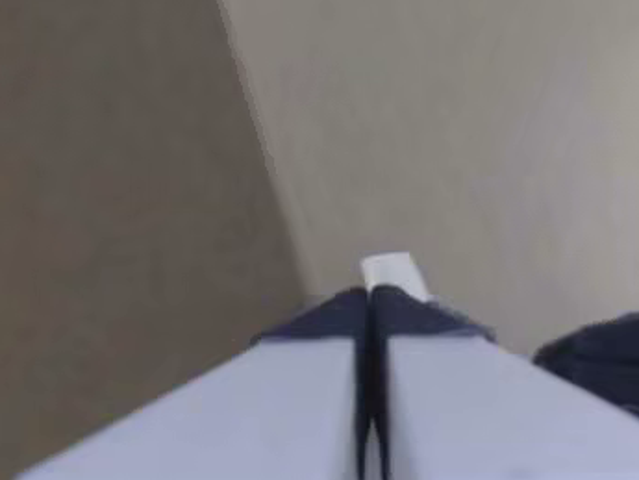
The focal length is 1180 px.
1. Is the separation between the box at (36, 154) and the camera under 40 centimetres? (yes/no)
Yes.
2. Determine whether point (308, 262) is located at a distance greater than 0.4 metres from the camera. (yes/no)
No.
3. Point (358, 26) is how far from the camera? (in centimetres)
Estimated at 23.4 centimetres.
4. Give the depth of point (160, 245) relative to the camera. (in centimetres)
19.8 centimetres.
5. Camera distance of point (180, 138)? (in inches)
Point (180, 138) sits about 7.8 inches away.
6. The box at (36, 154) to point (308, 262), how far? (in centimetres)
My estimate is 5.8 centimetres.
